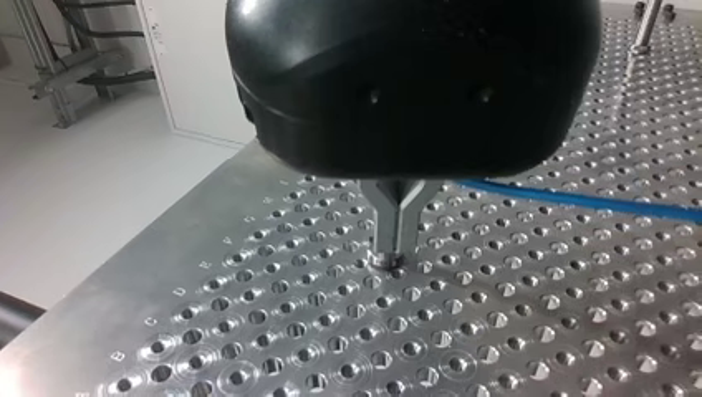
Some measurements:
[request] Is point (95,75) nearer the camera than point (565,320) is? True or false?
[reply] false
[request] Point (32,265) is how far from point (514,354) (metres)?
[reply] roughly 1.338 m
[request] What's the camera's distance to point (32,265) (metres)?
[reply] roughly 1.235 m
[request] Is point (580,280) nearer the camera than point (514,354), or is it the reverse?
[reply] point (514,354)
